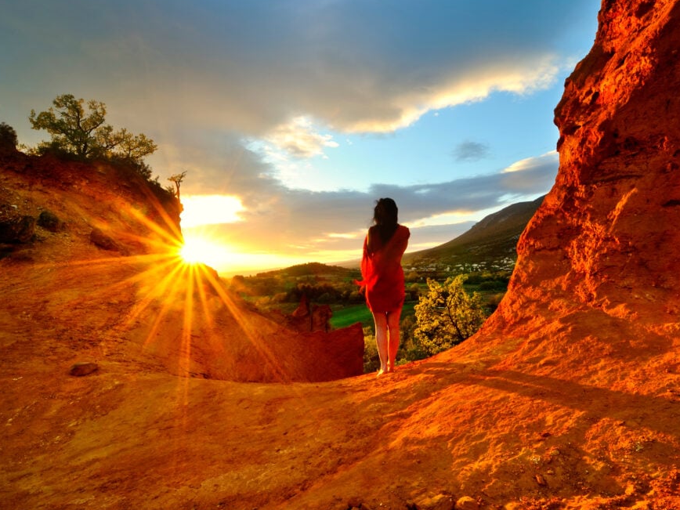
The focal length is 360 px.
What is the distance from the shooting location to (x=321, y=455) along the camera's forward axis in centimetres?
354

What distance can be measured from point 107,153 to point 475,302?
30.5m

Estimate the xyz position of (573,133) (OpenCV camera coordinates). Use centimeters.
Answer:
(444, -230, 679)

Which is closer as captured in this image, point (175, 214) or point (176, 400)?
point (176, 400)

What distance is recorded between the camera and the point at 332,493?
2.72 meters

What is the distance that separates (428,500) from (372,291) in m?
4.22

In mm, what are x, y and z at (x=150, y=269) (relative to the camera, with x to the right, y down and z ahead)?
(-7341, 595, 13996)

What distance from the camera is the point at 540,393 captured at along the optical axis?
3872 mm

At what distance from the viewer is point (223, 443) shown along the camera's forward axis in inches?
162

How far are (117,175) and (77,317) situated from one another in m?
15.7

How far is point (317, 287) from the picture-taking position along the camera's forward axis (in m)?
61.7

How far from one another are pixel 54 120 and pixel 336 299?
46.3m

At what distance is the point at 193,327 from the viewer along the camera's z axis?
38.1ft

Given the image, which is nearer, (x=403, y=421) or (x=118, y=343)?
(x=403, y=421)

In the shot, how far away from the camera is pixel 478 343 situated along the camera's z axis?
21.0 ft

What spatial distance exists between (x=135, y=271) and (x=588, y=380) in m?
14.0

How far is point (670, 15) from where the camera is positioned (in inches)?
205

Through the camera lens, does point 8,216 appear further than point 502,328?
Yes

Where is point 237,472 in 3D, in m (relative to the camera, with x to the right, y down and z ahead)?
(-0.97, 2.06, 3.38)

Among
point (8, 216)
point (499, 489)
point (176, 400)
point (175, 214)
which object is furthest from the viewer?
point (175, 214)

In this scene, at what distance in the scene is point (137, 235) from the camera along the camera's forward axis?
19.0m

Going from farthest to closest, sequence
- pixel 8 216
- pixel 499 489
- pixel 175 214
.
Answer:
pixel 175 214, pixel 8 216, pixel 499 489

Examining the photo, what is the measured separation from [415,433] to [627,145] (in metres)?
5.57
